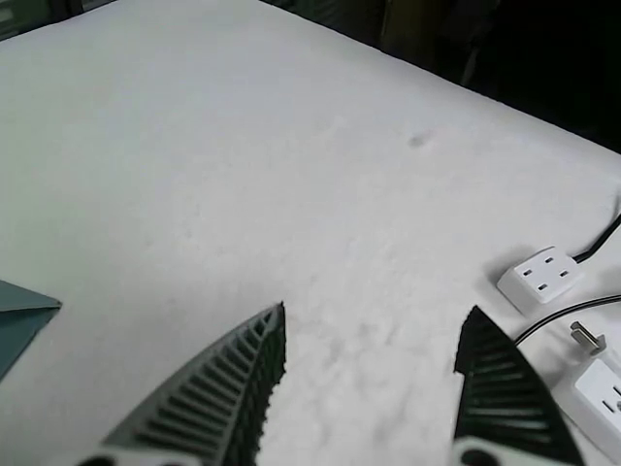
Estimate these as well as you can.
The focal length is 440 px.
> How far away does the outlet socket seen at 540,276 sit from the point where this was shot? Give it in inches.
10.6 inches.
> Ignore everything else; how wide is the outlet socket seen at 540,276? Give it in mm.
28 millimeters.
